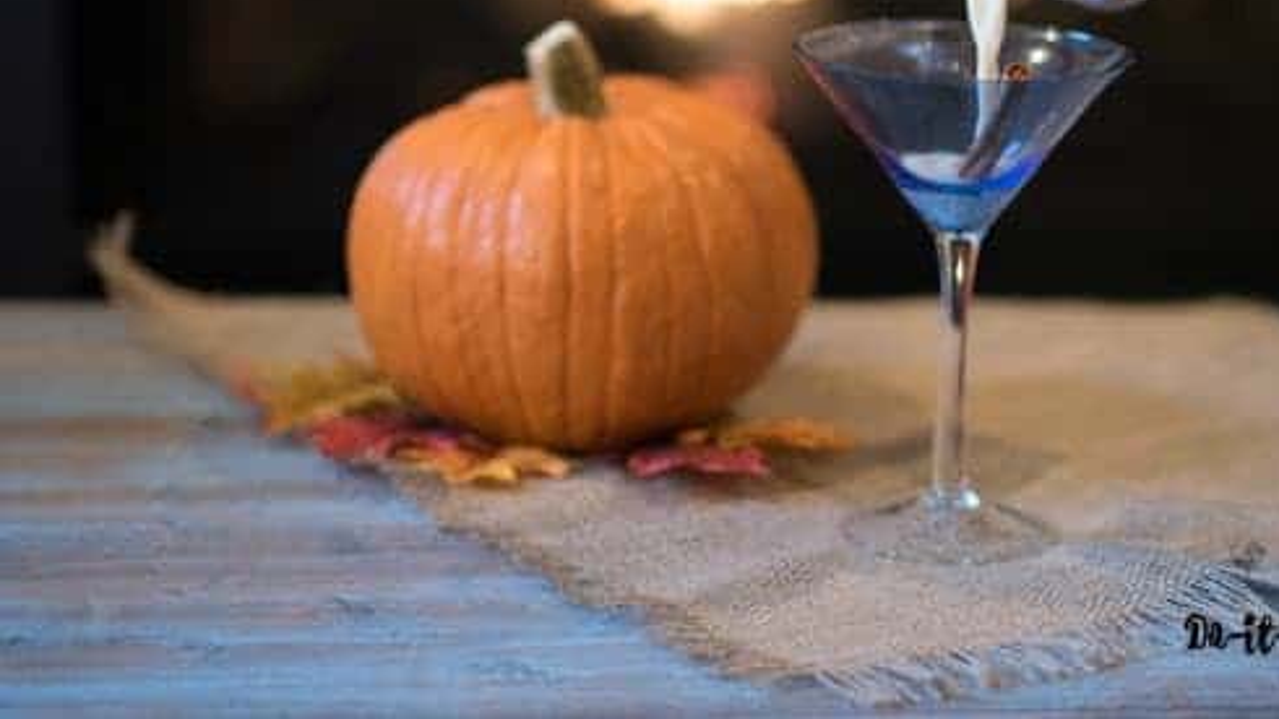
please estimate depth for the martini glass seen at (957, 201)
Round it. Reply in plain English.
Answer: It's roughly 4 ft from the lens.
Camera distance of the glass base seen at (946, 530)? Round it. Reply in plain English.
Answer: That's 4 ft.
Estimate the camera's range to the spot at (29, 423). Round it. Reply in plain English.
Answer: It's about 4 ft away.
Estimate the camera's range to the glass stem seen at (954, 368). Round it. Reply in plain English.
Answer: Its depth is about 4 ft.
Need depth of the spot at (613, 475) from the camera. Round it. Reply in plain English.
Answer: About 4 ft from the camera.
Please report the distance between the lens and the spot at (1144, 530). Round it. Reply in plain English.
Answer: Estimated at 4 ft.
